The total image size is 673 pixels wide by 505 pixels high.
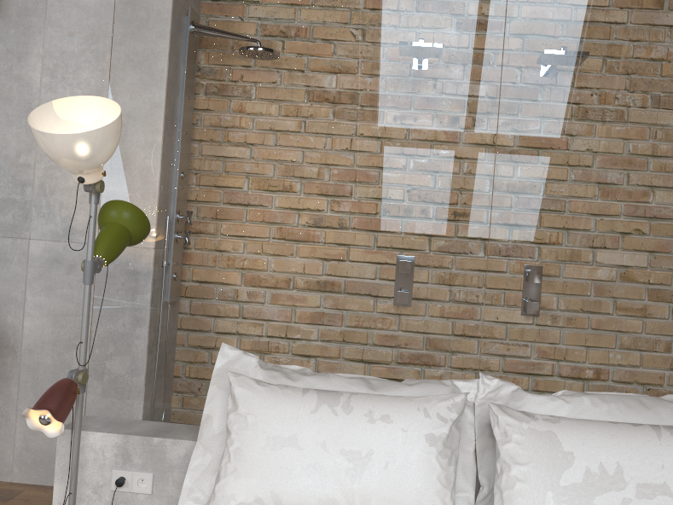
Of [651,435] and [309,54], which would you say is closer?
[651,435]

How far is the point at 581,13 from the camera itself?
261 cm

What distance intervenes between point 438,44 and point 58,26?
5.97 feet

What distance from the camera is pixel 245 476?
2094 millimetres

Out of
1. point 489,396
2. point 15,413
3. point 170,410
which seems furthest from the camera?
point 15,413

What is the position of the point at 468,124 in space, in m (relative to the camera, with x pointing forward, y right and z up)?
(2.65, 0.47, 0.45)

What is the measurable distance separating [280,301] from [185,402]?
0.50 m

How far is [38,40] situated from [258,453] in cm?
232

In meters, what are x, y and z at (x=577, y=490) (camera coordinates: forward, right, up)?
(2.02, 0.65, -0.64)

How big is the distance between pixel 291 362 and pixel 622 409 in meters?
1.12

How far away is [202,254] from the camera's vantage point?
2.75m

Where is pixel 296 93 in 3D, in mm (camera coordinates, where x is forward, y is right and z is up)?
(2710, -143, 569)

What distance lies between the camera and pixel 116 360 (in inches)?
109

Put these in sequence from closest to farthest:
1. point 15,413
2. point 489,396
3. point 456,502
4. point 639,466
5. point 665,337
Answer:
point 639,466 → point 456,502 → point 489,396 → point 665,337 → point 15,413

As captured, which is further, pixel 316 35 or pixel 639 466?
pixel 316 35

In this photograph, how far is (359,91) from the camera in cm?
269

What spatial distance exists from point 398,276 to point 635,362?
874mm

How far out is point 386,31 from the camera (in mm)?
2676

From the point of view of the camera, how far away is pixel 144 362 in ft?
9.09

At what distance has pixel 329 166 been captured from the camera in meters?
2.70

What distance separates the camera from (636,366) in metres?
2.60

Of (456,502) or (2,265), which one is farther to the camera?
(2,265)

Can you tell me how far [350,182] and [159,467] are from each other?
1166 millimetres
